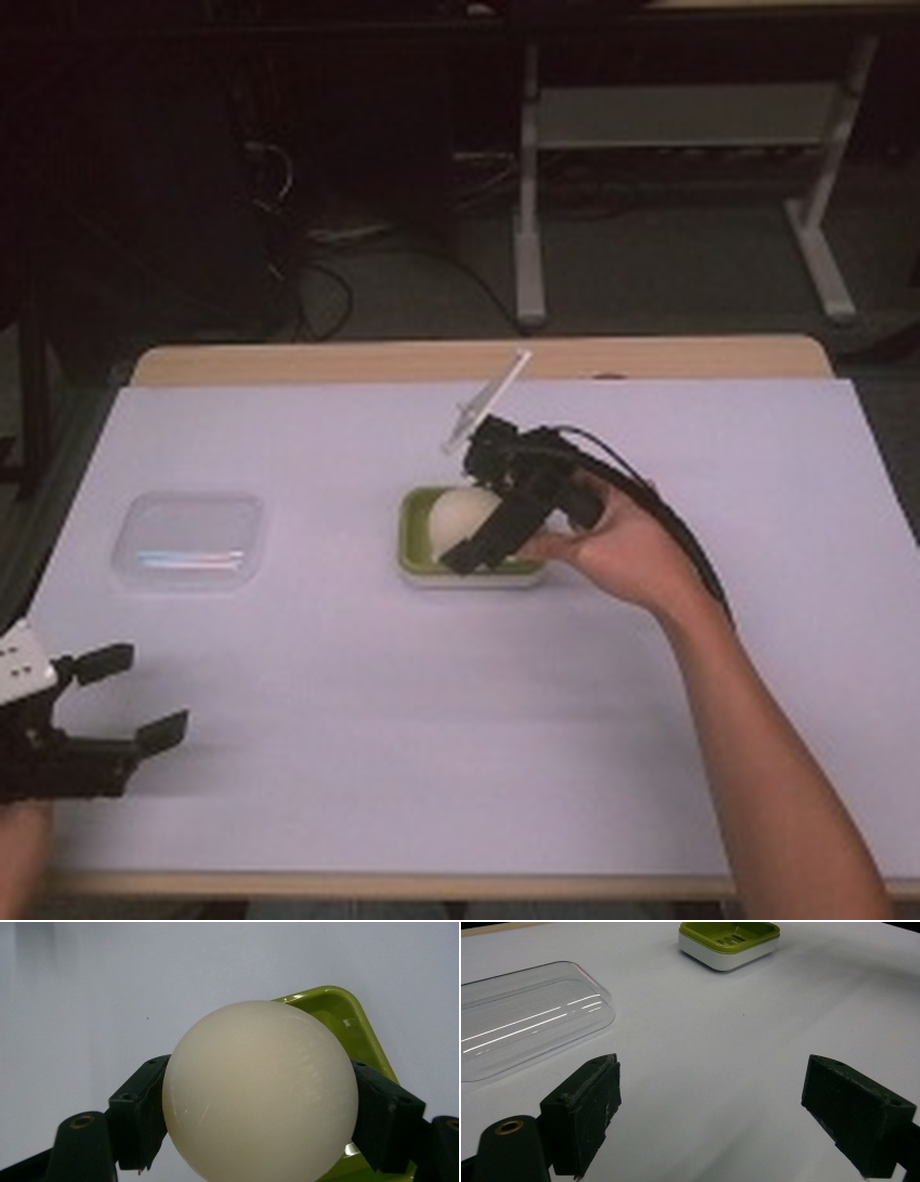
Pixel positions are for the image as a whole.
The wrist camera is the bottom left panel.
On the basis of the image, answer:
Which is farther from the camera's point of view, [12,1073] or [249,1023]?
[12,1073]

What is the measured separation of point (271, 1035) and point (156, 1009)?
15.9 cm

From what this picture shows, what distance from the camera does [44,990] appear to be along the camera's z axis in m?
0.23

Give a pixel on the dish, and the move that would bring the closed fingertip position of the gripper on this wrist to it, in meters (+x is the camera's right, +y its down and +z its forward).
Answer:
(348,1017), offset (0.074, -0.031, 0.050)

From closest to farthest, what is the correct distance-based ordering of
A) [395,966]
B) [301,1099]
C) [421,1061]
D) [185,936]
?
[301,1099], [421,1061], [395,966], [185,936]

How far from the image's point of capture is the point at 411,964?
200mm

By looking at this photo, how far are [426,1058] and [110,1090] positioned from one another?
247 millimetres

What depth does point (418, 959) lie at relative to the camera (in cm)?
20.1

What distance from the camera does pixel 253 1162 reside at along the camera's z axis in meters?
0.07

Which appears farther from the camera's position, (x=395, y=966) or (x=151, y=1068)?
(x=395, y=966)

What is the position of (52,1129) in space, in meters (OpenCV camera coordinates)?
(-0.140, 0.062, 0.185)

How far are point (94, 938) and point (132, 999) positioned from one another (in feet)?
0.29

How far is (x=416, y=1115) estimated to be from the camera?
0.06 metres

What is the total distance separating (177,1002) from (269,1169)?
0.17 m

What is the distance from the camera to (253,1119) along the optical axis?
70 mm

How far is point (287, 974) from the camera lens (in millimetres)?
207

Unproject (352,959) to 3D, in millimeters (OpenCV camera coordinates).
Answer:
(109, -82, 206)

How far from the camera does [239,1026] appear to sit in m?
0.08
